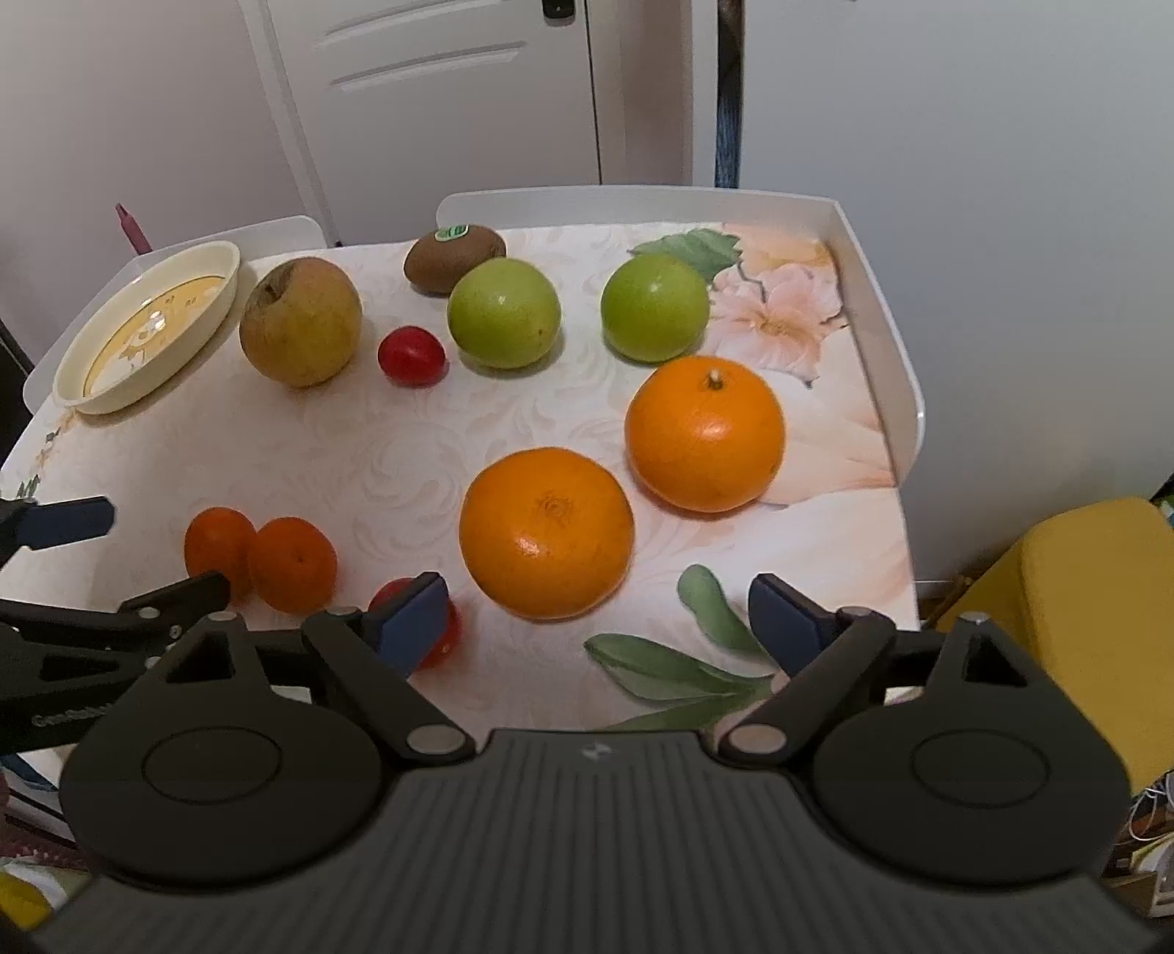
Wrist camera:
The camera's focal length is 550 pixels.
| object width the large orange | 5.8 cm |
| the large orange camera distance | 16.3 cm |
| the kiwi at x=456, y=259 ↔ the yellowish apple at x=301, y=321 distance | 10.0 cm |
